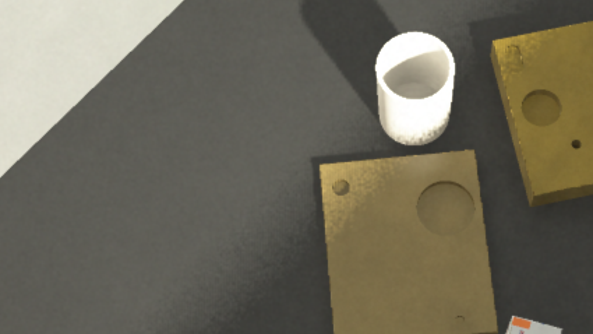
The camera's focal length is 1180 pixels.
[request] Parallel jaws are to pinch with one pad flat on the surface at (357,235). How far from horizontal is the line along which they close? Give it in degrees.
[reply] 90
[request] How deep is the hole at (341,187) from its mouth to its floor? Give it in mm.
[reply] 5
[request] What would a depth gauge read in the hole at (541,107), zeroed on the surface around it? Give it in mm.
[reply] 9
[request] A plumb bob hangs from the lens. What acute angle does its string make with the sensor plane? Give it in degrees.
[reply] 69
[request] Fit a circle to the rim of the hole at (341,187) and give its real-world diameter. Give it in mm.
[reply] 13
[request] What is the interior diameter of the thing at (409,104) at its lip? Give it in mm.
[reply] 50
